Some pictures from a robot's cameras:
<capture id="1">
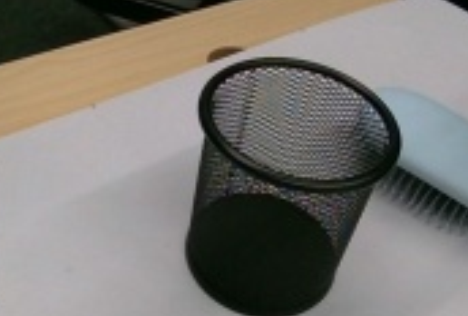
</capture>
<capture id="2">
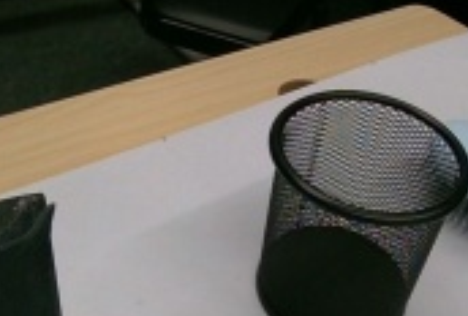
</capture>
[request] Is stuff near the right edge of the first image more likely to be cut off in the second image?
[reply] yes
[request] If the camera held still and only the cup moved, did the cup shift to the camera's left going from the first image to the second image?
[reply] no
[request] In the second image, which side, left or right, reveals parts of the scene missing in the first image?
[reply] left
